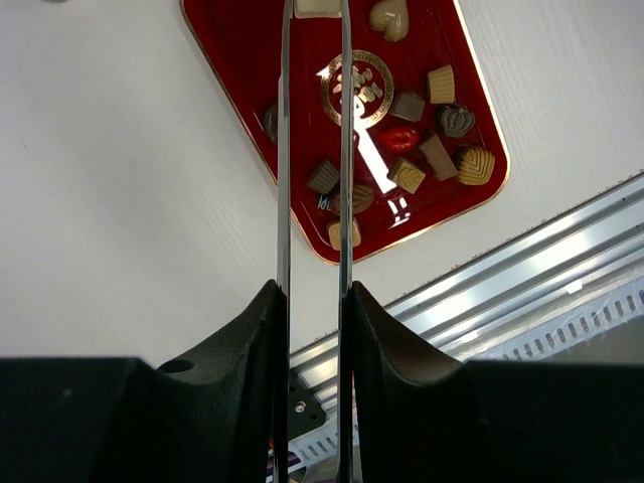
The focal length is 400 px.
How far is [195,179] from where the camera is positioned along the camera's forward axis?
318mm

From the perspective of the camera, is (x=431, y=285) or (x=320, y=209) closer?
(x=320, y=209)

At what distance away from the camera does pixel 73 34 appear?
28.2 cm

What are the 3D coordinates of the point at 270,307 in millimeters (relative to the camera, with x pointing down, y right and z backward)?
(19, -15, -115)

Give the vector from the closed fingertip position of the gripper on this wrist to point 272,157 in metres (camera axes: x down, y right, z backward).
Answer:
(-0.084, -0.035, -0.150)

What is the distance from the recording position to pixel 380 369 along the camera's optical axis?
7.4cm

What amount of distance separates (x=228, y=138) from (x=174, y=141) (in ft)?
0.141

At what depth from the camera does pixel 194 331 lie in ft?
1.205

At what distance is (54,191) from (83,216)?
1.13 inches

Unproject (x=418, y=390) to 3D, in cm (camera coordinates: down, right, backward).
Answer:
(1.6, 1.0, -4.3)

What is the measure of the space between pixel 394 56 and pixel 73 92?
0.242m

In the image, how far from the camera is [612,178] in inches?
12.51

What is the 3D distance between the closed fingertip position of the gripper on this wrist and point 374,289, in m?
0.209

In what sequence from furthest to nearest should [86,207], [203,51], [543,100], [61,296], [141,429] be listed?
[61,296]
[86,207]
[543,100]
[203,51]
[141,429]

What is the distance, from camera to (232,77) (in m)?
0.286

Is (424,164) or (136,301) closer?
(424,164)

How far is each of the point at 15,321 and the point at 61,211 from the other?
0.126m

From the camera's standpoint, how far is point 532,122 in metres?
0.303

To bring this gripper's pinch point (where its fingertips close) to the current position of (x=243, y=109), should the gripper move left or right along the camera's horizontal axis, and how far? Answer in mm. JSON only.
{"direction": "left", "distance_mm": 55}

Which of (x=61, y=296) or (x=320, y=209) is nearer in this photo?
(x=320, y=209)

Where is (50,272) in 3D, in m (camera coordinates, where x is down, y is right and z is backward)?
(0.025, -0.241, -0.347)

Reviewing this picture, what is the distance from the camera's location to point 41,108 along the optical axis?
299mm

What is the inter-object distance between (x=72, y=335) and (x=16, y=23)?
0.855 ft

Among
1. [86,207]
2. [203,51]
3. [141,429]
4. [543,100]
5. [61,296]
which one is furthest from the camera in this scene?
[61,296]

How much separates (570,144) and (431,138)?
0.119 metres

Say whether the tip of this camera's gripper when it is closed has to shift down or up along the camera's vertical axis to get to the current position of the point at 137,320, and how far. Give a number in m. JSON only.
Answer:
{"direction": "down", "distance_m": 0.053}

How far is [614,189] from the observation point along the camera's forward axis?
0.322m
